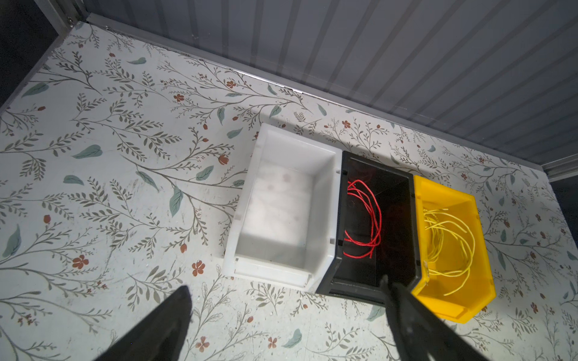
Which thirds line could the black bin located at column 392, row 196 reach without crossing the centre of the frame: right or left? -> right
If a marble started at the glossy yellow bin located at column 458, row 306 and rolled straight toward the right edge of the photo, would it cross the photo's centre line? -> no
